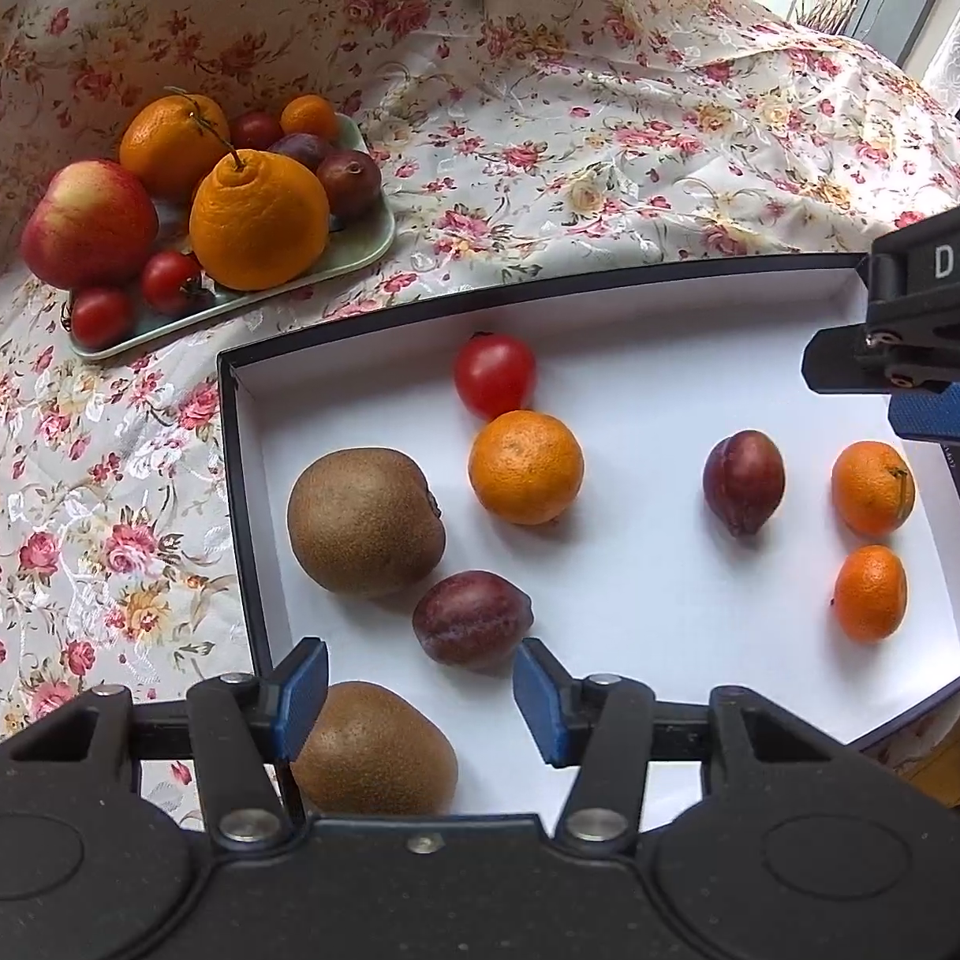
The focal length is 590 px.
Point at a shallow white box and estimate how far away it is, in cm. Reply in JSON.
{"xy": [658, 316], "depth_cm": 25.1}
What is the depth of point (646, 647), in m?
0.215
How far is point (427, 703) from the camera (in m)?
0.215
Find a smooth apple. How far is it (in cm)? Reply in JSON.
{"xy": [90, 223], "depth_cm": 22.7}
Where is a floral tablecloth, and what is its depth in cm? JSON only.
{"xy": [579, 158], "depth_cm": 29.4}
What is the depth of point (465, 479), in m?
0.238
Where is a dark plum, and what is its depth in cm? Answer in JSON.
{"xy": [472, 620], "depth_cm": 19.4}
